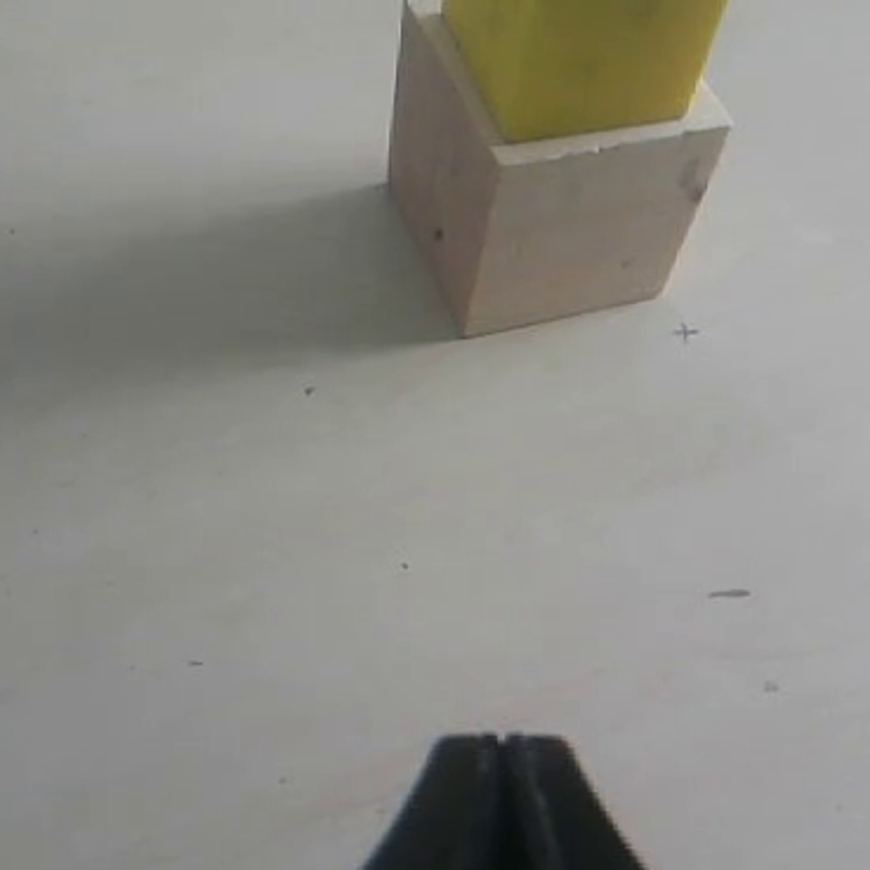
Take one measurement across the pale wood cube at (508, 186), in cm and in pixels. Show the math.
True size ≈ 10.7 cm
Edges: (391, 149), (681, 241)
Size in pixels = sqrt((681 - 391)^2 + (241 - 149)^2) = 304 px
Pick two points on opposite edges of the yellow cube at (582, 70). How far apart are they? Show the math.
True size ≈ 6.7 cm
Edges: (472, 70), (701, 70)
Size in pixels = 701 - 472 = 229 px
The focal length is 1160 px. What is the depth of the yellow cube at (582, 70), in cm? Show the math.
Distance = focal length * true size / size in pixels = 1160 * 6.7 / 229 = 33.9 cm
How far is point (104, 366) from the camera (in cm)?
37.1
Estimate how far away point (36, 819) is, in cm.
29.8
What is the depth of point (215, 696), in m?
0.321
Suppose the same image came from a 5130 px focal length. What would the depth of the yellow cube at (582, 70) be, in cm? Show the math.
Distance = focal length * true size / size in pixels = 5130 * 6.7 / 229 = 150.1 cm
